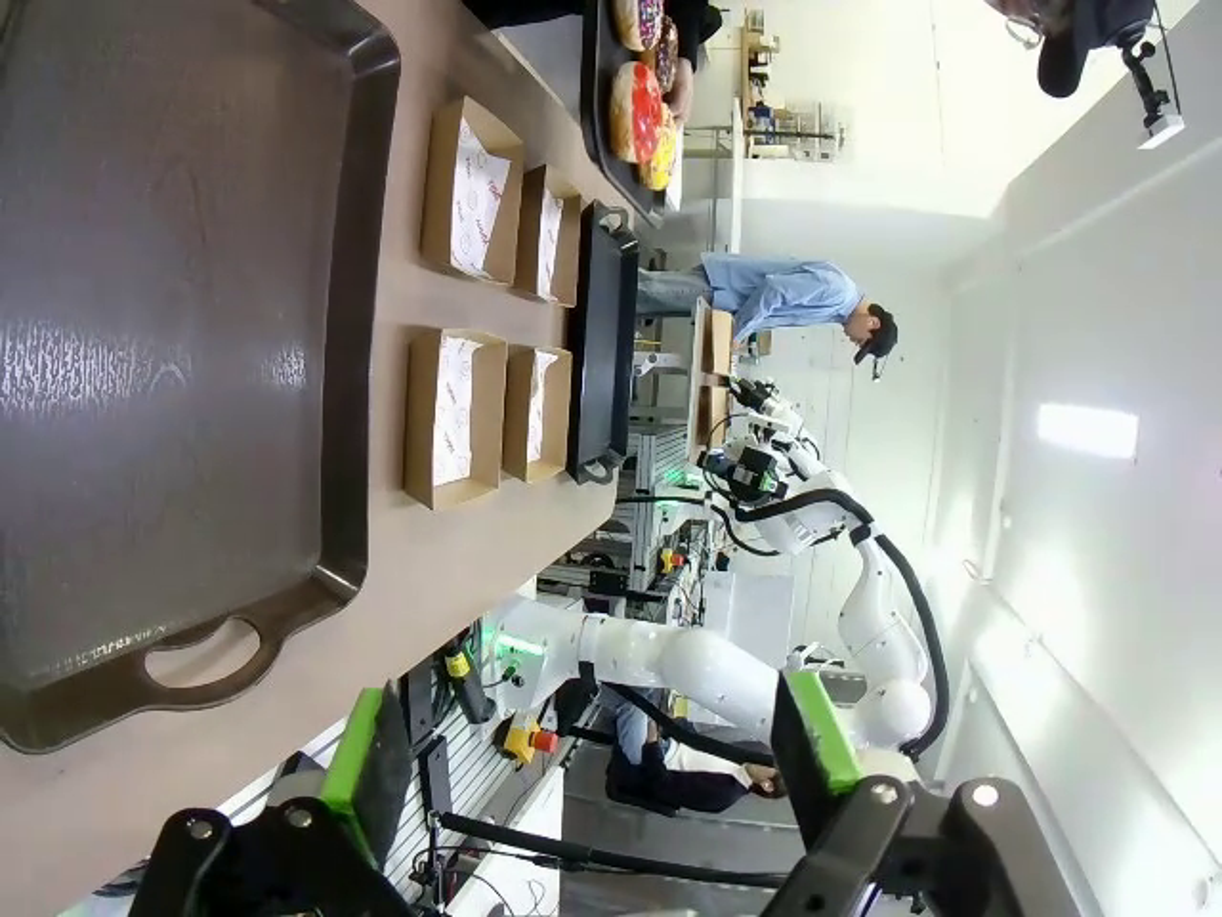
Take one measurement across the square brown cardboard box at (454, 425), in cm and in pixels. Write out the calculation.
Actual size ≈ 15.7 cm
Edge pixels: (451, 506), (459, 328)
Size in the image = √((459 - 451)² + (506 - 328)²) = 178 px
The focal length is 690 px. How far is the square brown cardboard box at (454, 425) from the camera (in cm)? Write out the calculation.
Depth = focal length · actual size / size in the image = 690 · 15.7 / 178 = 60.9 cm
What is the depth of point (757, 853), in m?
3.498
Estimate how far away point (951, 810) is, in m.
0.087
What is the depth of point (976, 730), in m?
3.466
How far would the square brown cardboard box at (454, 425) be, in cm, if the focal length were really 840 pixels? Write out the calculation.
Depth = focal length · actual size / size in the image = 840 · 15.7 / 178 = 74.1 cm
